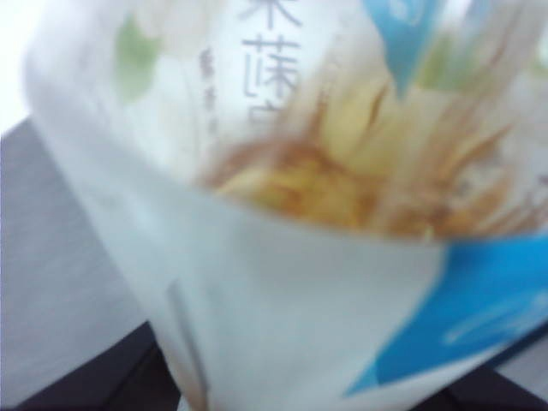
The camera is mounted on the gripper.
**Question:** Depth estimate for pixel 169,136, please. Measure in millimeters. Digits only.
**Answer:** 224

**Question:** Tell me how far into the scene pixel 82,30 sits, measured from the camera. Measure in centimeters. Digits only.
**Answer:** 22.7

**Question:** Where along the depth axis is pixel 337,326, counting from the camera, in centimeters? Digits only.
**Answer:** 13.8

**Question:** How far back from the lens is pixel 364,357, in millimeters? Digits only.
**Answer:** 120

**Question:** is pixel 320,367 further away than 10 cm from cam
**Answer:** No.

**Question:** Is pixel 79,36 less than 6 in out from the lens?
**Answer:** No.

